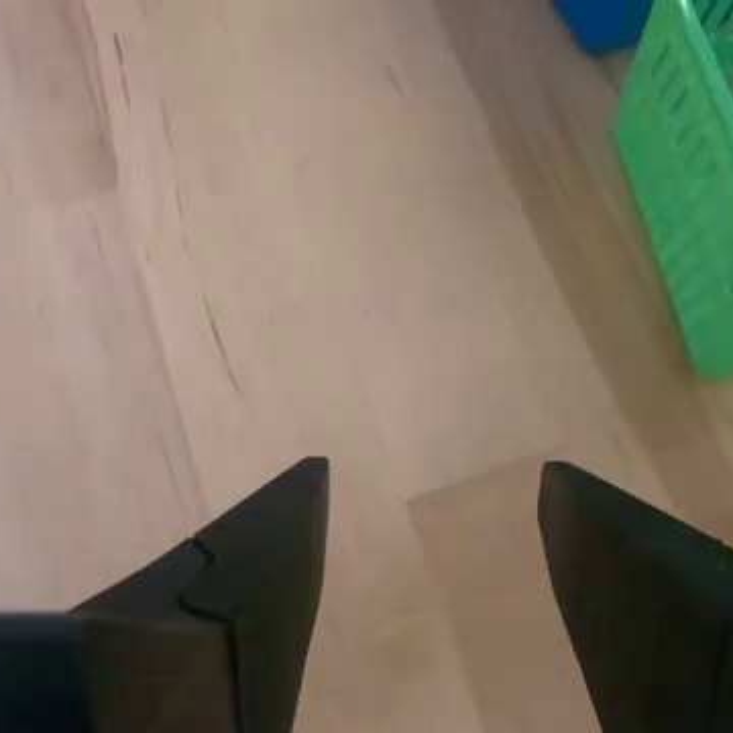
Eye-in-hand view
[request] What left-right shift would put the TCP in line with the green bin seen at (709, 92) (inches)?
[reply] 2.5 in to the right.
[request] Quick check: fingertips to the green bin seen at (709, 92), along the approach axis, how far (inches)?
[reply] 2.7 in.
